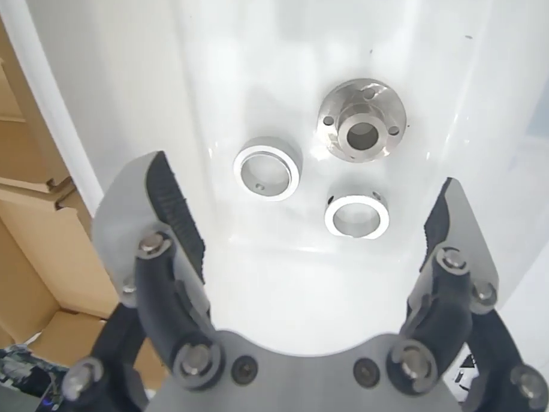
How wide does the hand have to open to take the flange at (x=361, y=117)?
=> 0.055m
